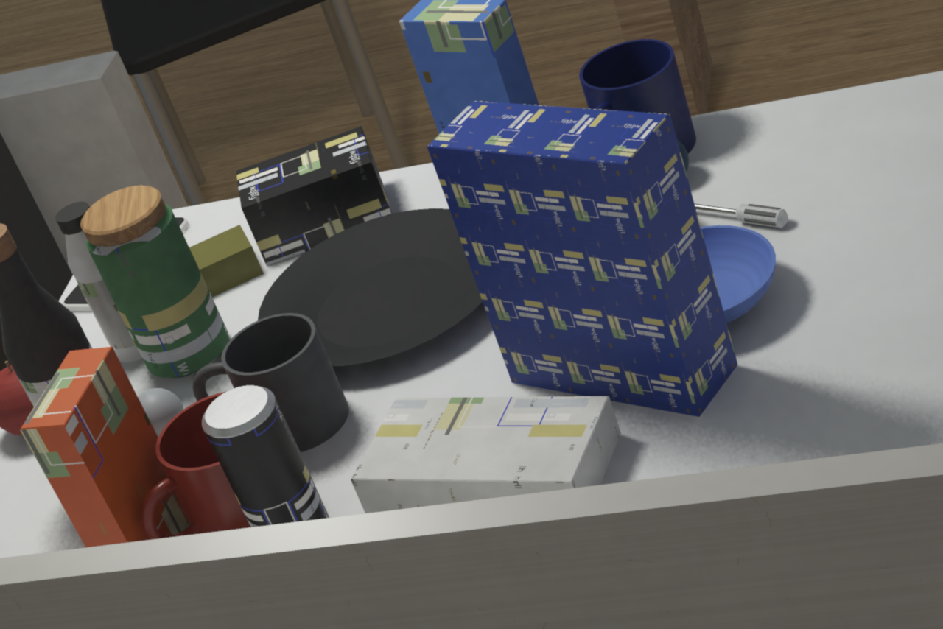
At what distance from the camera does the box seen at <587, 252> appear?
126 centimetres

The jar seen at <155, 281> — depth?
149 centimetres

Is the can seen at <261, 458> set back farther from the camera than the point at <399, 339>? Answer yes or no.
no

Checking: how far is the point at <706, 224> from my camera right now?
150 centimetres

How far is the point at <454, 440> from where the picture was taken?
130 centimetres

